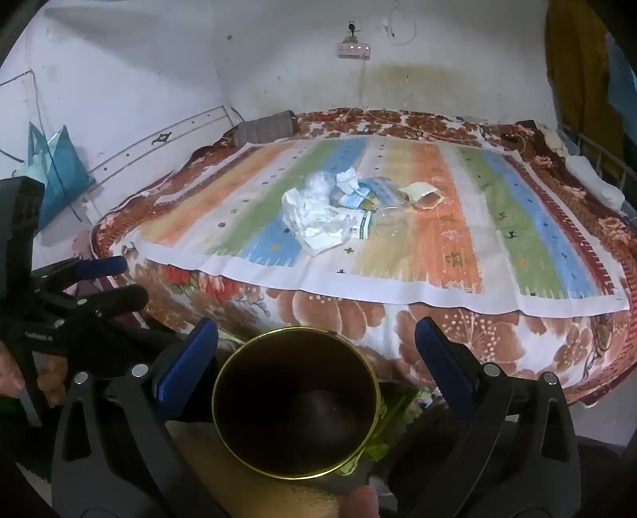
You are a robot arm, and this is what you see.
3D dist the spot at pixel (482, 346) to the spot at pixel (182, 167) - 133.6 centimetres.
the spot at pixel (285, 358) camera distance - 42.9 centimetres.
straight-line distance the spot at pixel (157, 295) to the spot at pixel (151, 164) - 85.5 centimetres.
